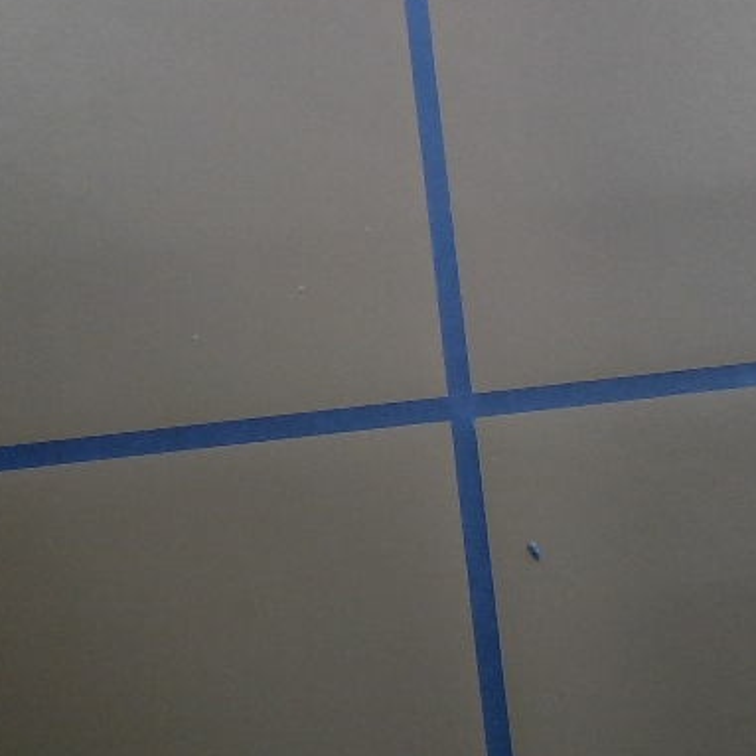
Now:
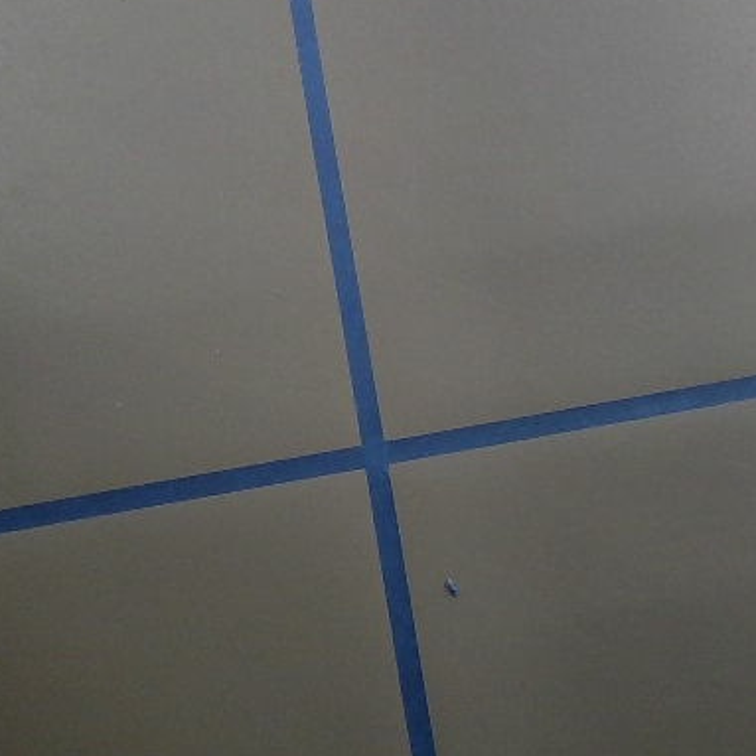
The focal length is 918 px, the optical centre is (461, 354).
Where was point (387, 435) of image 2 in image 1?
[476, 387]
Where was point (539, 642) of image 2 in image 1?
[623, 613]
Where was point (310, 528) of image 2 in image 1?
[390, 478]
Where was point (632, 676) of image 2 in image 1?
[718, 655]
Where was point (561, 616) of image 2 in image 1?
[648, 588]
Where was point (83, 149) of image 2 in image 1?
[169, 63]
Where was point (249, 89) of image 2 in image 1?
[348, 11]
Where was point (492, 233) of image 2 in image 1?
[597, 181]
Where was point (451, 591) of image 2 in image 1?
[533, 554]
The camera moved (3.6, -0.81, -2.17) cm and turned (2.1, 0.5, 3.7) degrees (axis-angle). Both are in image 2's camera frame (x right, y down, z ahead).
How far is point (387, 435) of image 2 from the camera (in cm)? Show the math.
Same point in image 1: (476, 387)
Lens distortion: small
Without the rotation = (476, 387) rotated by (-2.1, -0.5, -3.7) degrees = (471, 420)
Disparity in x = 471 - 387 = 84 px
Pixels from centre = 471 - 461 = 10 px
Depth = (focal length * move right - pixels from centre * move ahead) / disparity = (918 * 3.6 - 10 * (-2.17)) / 84 = (3304.8 - (-21.7)) / 84 = 3326.5 / 84 = 39.6 cm
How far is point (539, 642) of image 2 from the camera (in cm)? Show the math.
Same point in image 1: (623, 613)
Lens distortion: small
Without the rotation = (623, 613) rotated by (-2.1, -0.5, -3.7) degrees = (634, 638)
Disparity in x = 634 - 539 = 95 px
Pixels from centre = 634 - 461 = 173 px
Depth = (focal length * move right - pixels from centre * move ahead) / disparity = (918 * 3.6 - 173 * (-2.17)) / 95 = (3304.8 - (-375.41)) / 95 = 3680.21 / 95 = 38.7 cm
